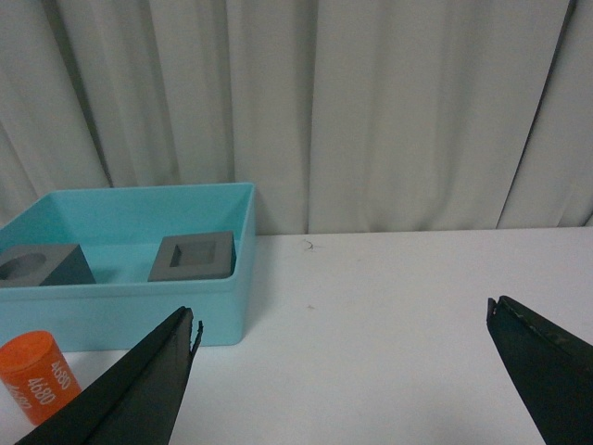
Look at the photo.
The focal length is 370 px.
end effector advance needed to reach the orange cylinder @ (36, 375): 0.13 meters
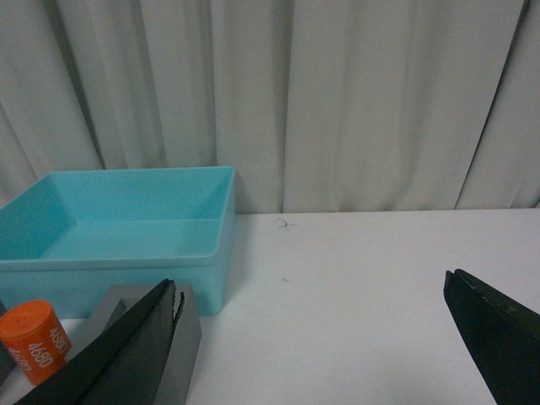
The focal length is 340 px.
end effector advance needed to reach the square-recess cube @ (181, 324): 0.15 meters
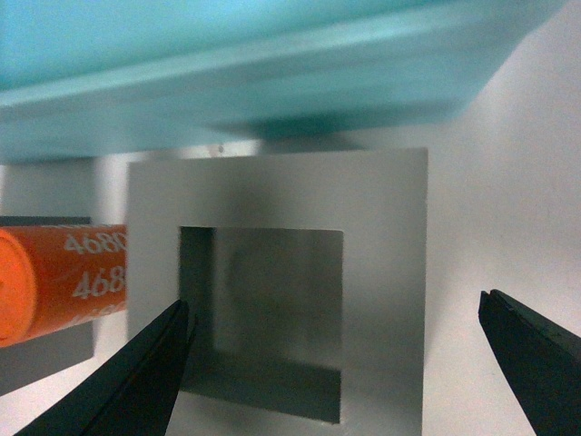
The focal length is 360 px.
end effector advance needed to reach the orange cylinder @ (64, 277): 0.04 meters
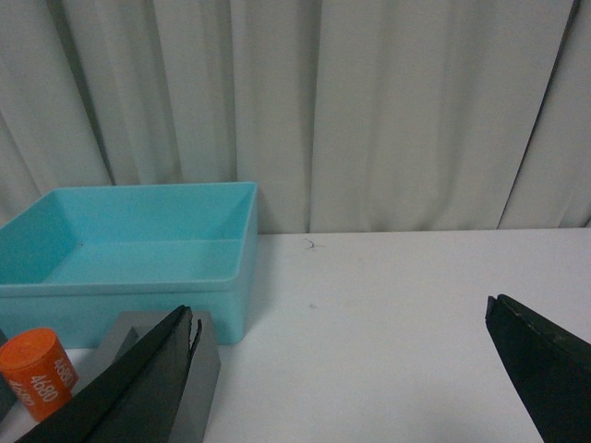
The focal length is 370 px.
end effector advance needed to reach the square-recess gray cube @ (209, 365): 0.16 meters
